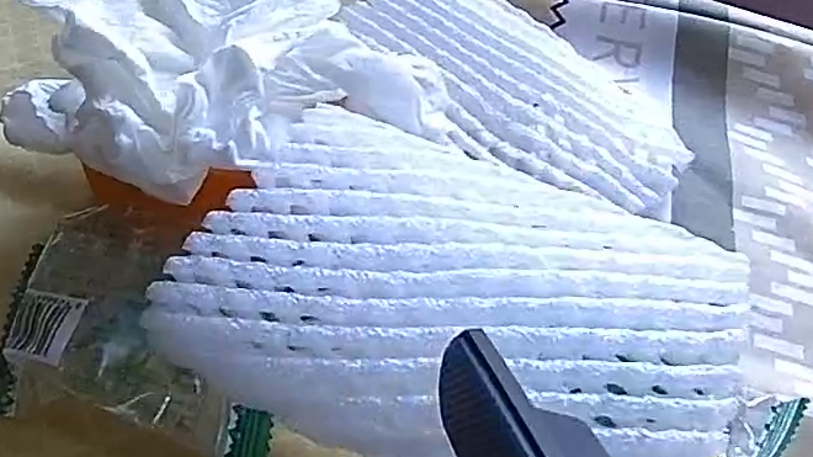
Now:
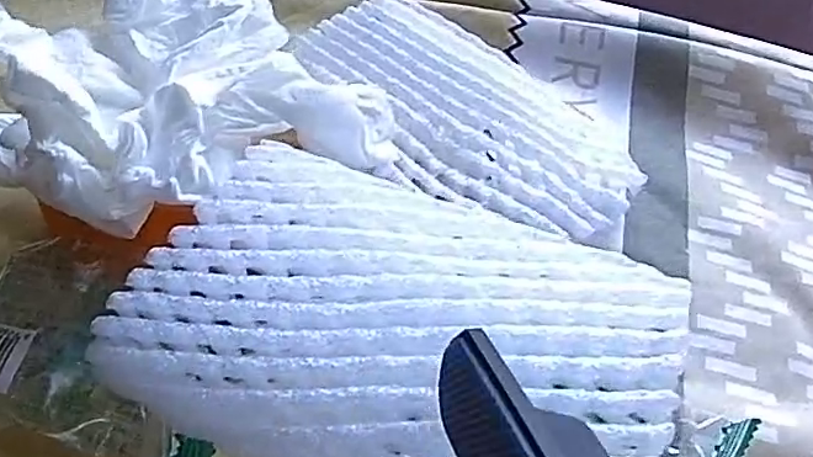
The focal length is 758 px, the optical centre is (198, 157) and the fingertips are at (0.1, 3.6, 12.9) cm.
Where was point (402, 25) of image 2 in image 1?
out of view
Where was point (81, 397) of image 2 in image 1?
[137, 367]
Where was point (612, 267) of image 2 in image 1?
[672, 240]
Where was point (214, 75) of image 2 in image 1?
[271, 39]
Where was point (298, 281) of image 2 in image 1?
[363, 248]
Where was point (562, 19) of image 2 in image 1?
out of view
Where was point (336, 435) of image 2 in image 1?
[406, 405]
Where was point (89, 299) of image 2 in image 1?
[143, 266]
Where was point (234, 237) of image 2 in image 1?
[294, 201]
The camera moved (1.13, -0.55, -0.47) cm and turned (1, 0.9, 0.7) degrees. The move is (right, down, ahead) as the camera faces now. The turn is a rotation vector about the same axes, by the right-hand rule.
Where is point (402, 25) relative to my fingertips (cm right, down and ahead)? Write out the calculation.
Same point in image 1: out of view, so can't triangulate
Depth ≈ 25.2 cm
Right of the camera ≈ 7.0 cm
Down from the camera ≈ -4.6 cm
From the fingertips = (right, down, depth) − fingertips = (7.0, -4.6, 25.2) − (0.1, 3.6, 12.9) = (6.9, -8.2, 12.3) cm
Between the fingers? no
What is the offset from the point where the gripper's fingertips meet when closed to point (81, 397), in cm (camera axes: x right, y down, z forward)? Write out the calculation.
Same point in image 1: (137, 367)
Lens distortion: too large to triangulate
Depth ≈ 16.5 cm
Right of the camera ≈ -2.7 cm
Down from the camera ≈ 5.5 cm
From the fingertips = (right, down, depth) − fingertips = (-2.7, 5.5, 16.5) − (0.1, 3.6, 12.9) = (-2.8, 1.9, 3.6) cm
Between the fingers? no
